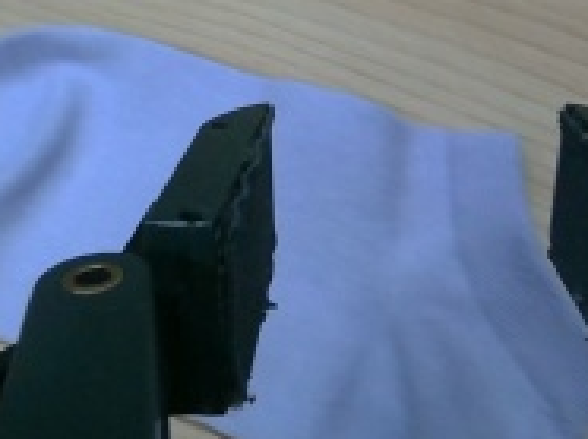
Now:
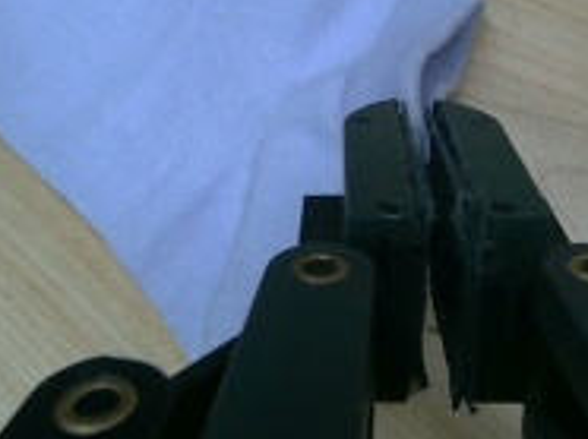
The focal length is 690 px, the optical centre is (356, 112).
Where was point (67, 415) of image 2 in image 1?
on the gripper
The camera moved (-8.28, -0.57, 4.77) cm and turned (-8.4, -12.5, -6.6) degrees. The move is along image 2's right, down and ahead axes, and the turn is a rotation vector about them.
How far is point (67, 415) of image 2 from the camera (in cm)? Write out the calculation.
In image 1: it moves with the camera, so can't triangulate
Depth by eye ≈ 5.3 cm
